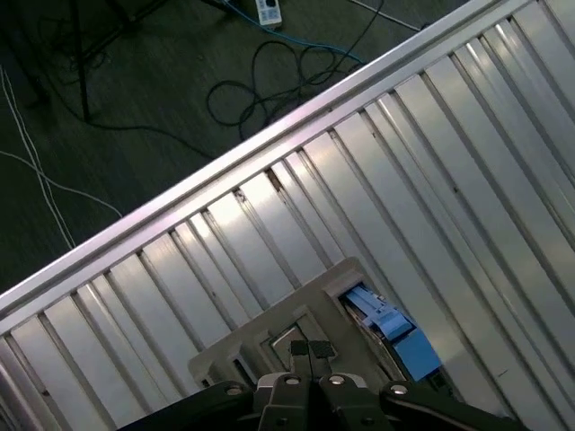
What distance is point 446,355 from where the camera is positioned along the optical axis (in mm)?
378

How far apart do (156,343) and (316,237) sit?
20.1cm

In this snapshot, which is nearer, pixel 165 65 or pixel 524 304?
pixel 524 304

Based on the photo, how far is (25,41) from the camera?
3.939 feet

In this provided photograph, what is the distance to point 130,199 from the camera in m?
1.194

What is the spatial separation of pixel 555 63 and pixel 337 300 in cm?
36.1

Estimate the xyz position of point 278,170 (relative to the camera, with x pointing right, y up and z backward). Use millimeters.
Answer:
(-7, 53, -379)

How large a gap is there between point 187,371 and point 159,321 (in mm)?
60

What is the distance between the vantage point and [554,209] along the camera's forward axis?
0.390 m

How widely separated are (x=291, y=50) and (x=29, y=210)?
1.049m

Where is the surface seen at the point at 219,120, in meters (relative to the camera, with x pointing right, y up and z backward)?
(-0.225, 0.338, -1.216)

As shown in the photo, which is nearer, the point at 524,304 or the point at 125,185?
the point at 524,304

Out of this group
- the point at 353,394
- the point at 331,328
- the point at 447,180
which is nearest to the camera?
the point at 353,394

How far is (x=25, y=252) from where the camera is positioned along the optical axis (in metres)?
1.187

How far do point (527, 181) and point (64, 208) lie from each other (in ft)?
4.239

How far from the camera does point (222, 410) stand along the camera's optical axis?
10.0cm

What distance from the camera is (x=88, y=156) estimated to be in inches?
47.12

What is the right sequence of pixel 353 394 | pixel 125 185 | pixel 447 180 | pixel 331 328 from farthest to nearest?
pixel 125 185 > pixel 447 180 > pixel 331 328 > pixel 353 394

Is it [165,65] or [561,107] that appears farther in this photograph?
[165,65]

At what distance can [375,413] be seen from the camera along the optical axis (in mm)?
94

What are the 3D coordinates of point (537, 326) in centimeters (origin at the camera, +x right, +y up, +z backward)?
(27.4, -11.6, -38.3)

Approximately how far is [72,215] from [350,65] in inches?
42.64

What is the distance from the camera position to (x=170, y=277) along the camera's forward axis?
1.222 feet
